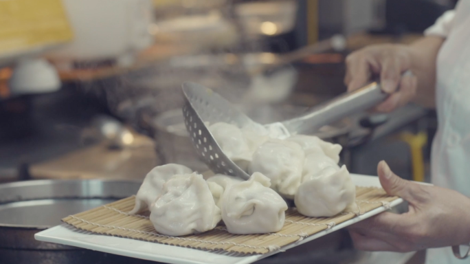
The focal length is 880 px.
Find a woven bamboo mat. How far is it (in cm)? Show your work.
Pixel: (216, 236)
Endpoints: (62, 220), (394, 198)
Size in pixels = sqrt((394 - 62)^2 + (220 - 198)^2) = 333 px
Actual size ≈ 31.8 cm
Distance from the camera = focal length * actual size / size in pixels = 880 * 31.8 / 333 = 84.0 cm
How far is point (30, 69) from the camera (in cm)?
136.3
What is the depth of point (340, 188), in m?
0.861
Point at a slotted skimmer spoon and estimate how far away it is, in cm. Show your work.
Pixel: (226, 113)
Endpoints: (189, 129), (409, 73)
Size in pixels = sqrt((409 - 189)^2 + (129 - 73)^2) = 227 px
Actual size ≈ 25.5 cm
Distance from the camera = focal length * actual size / size in pixels = 880 * 25.5 / 227 = 98.9 cm
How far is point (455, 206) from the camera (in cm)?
96.0
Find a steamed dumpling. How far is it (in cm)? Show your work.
Pixel: (185, 207)
Endpoints: (151, 221), (211, 195)
Size in pixels = sqrt((211 - 151)^2 + (221 - 195)^2) = 65 px
Actual size ≈ 6.2 cm
Distance from the camera = focal length * actual size / size in pixels = 880 * 6.2 / 65 = 83.9 cm
